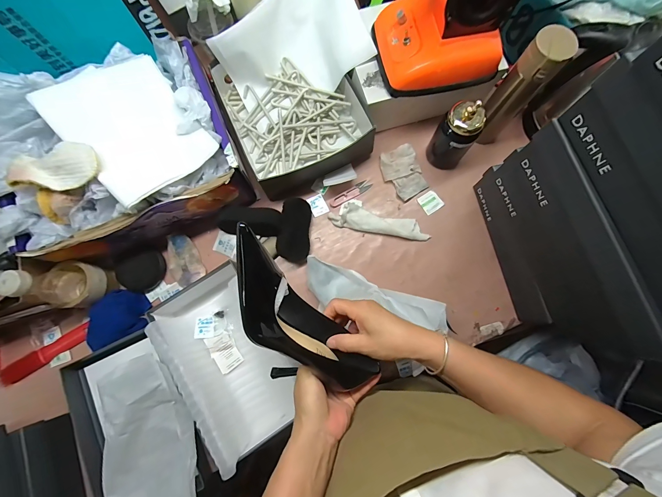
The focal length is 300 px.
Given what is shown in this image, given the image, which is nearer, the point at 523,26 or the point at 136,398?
the point at 136,398

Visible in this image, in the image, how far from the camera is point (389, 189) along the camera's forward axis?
2.173 feet

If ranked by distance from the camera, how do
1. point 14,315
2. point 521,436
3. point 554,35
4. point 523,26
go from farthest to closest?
1. point 523,26
2. point 14,315
3. point 554,35
4. point 521,436

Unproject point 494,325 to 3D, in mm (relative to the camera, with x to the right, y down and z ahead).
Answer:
(328, 155, 596)

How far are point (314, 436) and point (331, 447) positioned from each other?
0.024 meters

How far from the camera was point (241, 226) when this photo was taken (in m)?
0.312

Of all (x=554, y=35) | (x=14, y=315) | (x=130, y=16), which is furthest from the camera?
(x=14, y=315)

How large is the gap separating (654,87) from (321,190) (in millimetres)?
505

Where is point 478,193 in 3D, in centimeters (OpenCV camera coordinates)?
(31.6, -11.7, 63.6)

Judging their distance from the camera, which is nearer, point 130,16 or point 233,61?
point 130,16

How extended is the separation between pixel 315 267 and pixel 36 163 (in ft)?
1.577

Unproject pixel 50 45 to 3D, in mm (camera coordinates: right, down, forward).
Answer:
(-460, -333, 488)

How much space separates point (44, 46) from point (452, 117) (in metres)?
0.700

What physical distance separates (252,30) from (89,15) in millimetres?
274

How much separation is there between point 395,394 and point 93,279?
1.894 feet

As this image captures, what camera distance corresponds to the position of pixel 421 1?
0.525 meters

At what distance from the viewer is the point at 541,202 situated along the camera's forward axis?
429 millimetres

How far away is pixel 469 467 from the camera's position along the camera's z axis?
0.232 m

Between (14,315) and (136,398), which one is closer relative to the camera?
(136,398)

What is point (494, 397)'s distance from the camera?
1.068 feet

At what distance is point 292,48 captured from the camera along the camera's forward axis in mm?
647

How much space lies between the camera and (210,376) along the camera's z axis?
552 millimetres

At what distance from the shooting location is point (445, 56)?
0.530 meters
